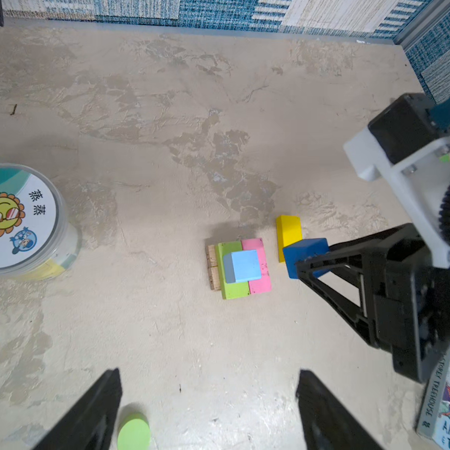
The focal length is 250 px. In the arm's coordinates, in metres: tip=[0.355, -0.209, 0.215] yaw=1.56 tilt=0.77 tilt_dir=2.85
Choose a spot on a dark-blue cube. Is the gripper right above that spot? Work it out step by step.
Dark-blue cube: pixel (303, 253)
Going straight down, the gripper lands at: (159, 316)
Offset right in the image: about 0.122 m
Offset up in the image: about 0.056 m
Image right, in the arm's axes = (cos(yaw), sin(yaw)) = (cos(1.56), sin(1.56)) = (0.011, 1.000)
Image up, in the arm's axes = (-sin(yaw), cos(yaw)) = (-1.000, 0.011)
Move = offset right * image right + offset up * image up = 0.122 * (0.011, 1.000) + 0.056 * (-1.000, 0.011) = (-0.055, 0.123) m
New position = tip + move = (0.355, -0.209) + (-0.055, 0.123) = (0.300, -0.086) m
Length of the move = sqrt((-0.055)^2 + 0.123^2) = 0.135 m
Lined up (within 0.02 m)? 0.135 >= 0.02, so no
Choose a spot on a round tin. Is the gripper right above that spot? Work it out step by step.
Round tin: pixel (0, 218)
Going straight down, the gripper lands at: (159, 316)
Offset right in the image: about -0.130 m
Offset up in the image: about 0.075 m
Image right, in the arm's axes = (cos(yaw), sin(yaw)) = (cos(1.56), sin(1.56)) = (0.011, 1.000)
Image up, in the arm's axes = (-sin(yaw), cos(yaw)) = (-1.000, 0.011)
Move = offset right * image right + offset up * image up = -0.130 * (0.011, 1.000) + 0.075 * (-1.000, 0.011) = (-0.076, -0.129) m
New position = tip + move = (0.355, -0.209) + (-0.076, -0.129) = (0.279, -0.338) m
Length of the move = sqrt((-0.076)^2 + (-0.129)^2) = 0.150 m
Lined up (within 0.02 m)? 0.150 >= 0.02, so no
